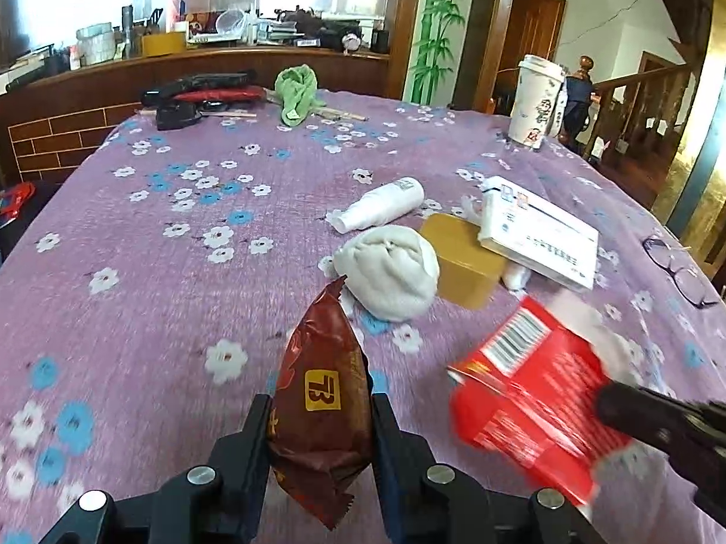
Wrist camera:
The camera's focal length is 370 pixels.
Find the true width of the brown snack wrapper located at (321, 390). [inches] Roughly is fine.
1 inch
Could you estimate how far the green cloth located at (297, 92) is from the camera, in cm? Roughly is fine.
50 centimeters
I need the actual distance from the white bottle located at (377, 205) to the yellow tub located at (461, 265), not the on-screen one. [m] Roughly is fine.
0.09 meters
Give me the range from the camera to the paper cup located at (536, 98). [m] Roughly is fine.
0.50 meters
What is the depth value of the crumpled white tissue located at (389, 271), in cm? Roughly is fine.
19 centimeters
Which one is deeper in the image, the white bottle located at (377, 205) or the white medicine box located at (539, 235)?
The white bottle
